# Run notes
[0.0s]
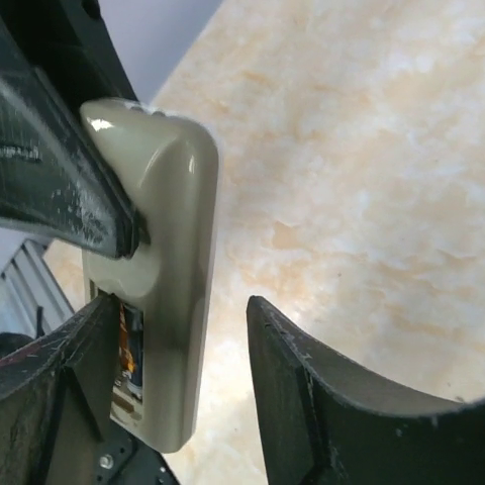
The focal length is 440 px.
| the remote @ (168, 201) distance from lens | 115mm. |
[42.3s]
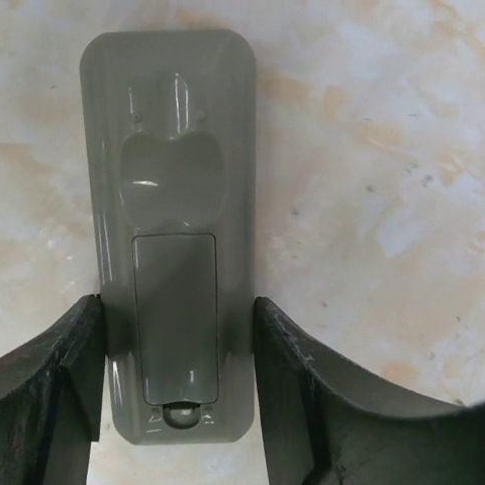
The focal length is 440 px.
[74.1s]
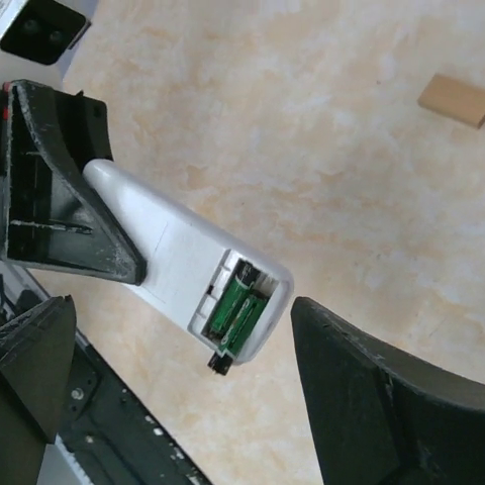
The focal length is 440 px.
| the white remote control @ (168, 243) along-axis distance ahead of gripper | 62mm. |
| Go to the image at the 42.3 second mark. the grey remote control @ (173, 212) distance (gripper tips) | 39mm. |
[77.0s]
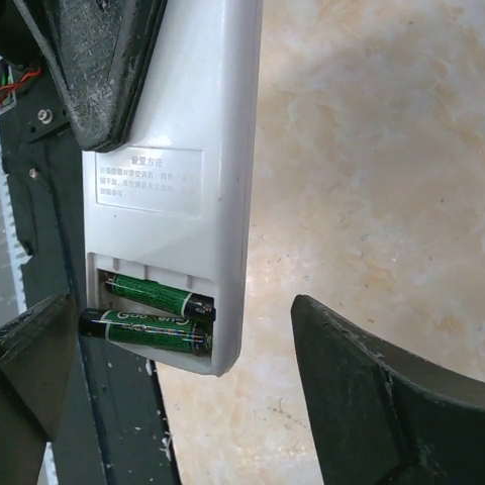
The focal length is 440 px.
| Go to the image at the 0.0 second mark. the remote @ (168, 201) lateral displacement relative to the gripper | Left: 2mm. |
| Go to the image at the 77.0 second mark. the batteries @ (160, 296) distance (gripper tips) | 19mm. |
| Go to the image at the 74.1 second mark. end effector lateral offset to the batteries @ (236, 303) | Right: 25mm. |
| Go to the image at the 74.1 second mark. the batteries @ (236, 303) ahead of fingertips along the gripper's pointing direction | 32mm. |
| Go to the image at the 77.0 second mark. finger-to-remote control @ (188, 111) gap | 67mm. |
